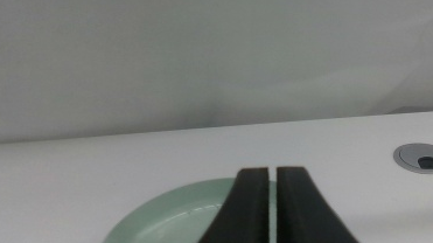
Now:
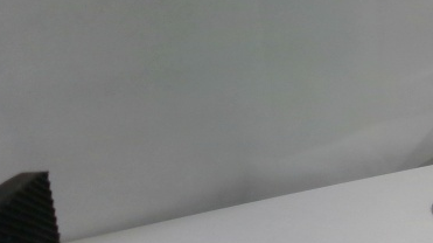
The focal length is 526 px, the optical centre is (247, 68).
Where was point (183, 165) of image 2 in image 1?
[153, 81]
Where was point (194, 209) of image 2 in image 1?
[158, 126]
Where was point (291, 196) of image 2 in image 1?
[257, 126]
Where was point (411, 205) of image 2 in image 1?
[374, 149]
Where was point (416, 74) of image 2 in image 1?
[400, 22]
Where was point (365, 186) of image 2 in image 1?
[332, 126]
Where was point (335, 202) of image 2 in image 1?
[300, 137]
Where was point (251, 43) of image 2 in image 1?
out of view
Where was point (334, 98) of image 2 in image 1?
[315, 35]
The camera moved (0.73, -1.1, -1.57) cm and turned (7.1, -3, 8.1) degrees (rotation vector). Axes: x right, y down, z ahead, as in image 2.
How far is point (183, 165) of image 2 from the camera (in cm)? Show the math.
Same point in image 1: (153, 81)
Lens distortion: small
With the camera's turn undone = (153, 81) rotated by (-7.1, 3, -8.1) degrees = (188, 158)
Parallax in y = 158 - 165 = -7 px, too small to triangulate
Estimated depth ≈ 61.3 cm
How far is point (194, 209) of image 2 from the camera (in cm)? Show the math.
Same point in image 1: (158, 126)
Lens distortion: small
With the camera's turn undone = (158, 126) rotated by (-7.1, 3, -8.1) degrees = (198, 203)
Parallax in y = 203 - 209 = -6 px, too small to triangulate
Estimated depth ≈ 62.6 cm
